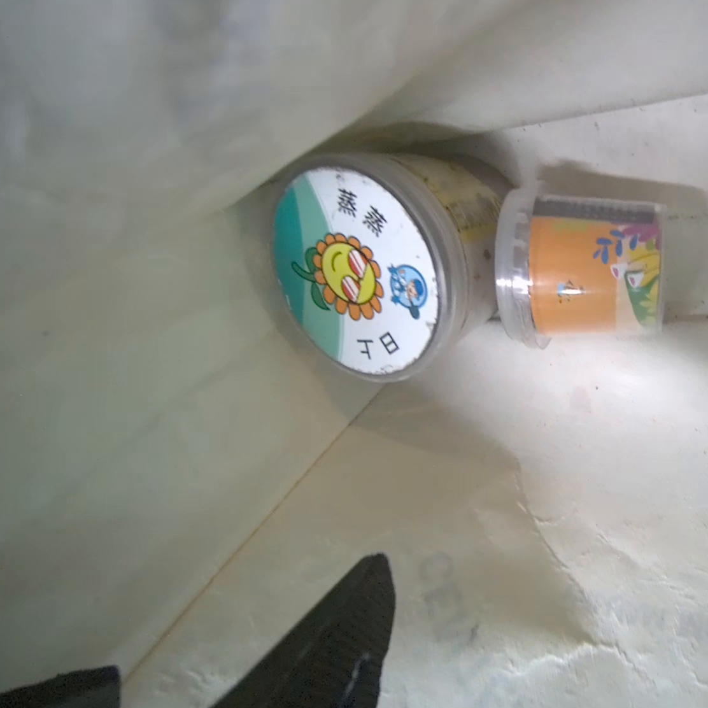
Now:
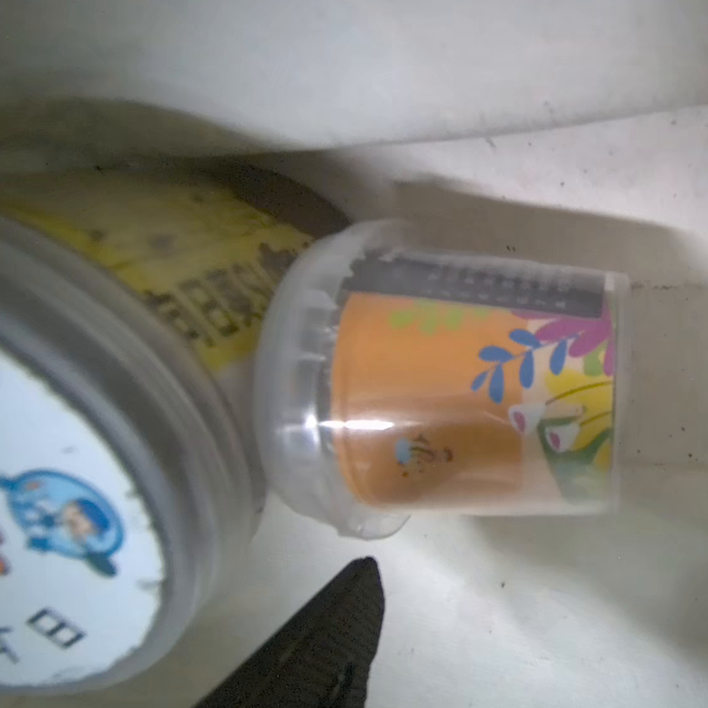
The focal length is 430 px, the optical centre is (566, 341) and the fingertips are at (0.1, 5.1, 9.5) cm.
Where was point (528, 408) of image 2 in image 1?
[619, 266]
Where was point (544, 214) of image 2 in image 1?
[621, 175]
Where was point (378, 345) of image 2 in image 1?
[549, 238]
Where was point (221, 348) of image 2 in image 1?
[463, 234]
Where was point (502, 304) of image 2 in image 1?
[605, 219]
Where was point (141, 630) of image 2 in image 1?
[420, 349]
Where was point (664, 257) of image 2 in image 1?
[690, 200]
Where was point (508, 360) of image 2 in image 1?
[609, 244]
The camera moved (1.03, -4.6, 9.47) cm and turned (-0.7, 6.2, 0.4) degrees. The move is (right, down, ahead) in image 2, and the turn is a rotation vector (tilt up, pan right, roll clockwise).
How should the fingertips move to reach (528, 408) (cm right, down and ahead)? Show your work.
Same point in image 1: (619, 266)
Lens distortion: small, but non-square pixels can throw off triangulation
Depth by eye ~ 7.8 cm
Right of the camera = (x - centre x) * depth / focal length = (528 - 566) * 7.8 / 430 = -0.7 cm
Down from the camera = (y - centre y) * depth / focal length = (408 - 341) * 7.8 / 430 = 1.2 cm
Offset = (right, down, depth) - fingertips = (-0.7, 1.2, 7.8) - (0.1, 5.1, 9.5) = (-0.8, -3.9, -1.7) cm
Is that point where the fingertips would close? no
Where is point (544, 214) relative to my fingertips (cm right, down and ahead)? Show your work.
Same point in image 1: (621, 175)
Lens distortion: small, but non-square pixels can throw off triangulation
Depth by eye ~ 12.1 cm
Right of the camera ~ -0.6 cm
Down from the camera ~ -3.4 cm
Offset = (right, down, depth) - fingertips = (-0.6, -3.4, 12.1) - (0.1, 5.1, 9.5) = (-0.7, -8.5, 2.6) cm
Is that point where the fingertips would close? no
